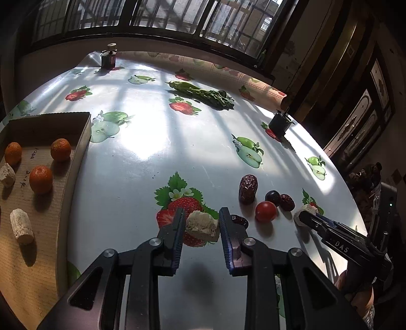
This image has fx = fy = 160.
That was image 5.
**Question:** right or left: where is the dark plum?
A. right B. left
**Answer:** A

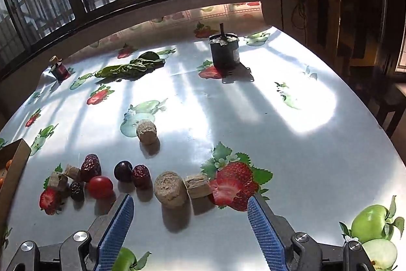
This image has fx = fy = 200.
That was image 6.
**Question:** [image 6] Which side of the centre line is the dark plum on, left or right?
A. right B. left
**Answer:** B

